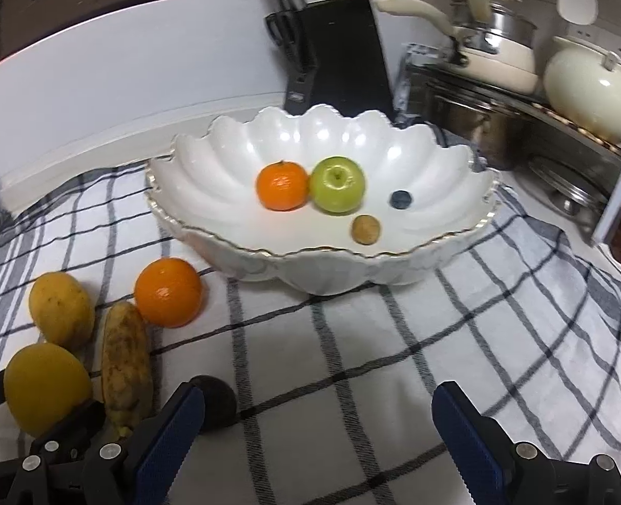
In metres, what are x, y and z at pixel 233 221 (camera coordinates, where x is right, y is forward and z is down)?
(-0.066, 0.269, -0.028)

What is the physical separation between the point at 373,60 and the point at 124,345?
1.463ft

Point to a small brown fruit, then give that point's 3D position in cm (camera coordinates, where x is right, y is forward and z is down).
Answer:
[365, 229], at (4.2, 23.9, -1.8)

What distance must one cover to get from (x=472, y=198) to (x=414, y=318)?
0.116 meters

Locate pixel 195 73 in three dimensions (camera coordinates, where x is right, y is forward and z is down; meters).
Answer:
(-0.174, 0.409, -0.281)

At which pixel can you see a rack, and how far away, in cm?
(518, 93), 36.6 cm

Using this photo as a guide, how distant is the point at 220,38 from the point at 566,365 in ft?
1.859

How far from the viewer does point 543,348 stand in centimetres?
17.8

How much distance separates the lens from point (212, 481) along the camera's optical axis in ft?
0.384

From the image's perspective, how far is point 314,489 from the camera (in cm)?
11.7

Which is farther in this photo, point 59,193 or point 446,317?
point 59,193

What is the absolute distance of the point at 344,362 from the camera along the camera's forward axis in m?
0.174

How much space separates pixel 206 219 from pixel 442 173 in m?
0.228

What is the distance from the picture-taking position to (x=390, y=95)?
1.426 feet

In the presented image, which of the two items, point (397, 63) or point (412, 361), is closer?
point (412, 361)

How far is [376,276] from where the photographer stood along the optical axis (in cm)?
17.4

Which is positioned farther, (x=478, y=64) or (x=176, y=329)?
(x=478, y=64)

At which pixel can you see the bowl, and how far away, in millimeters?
[221,164], 317 millimeters

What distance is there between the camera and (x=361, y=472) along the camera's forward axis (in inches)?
4.86

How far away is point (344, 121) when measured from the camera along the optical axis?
355 millimetres
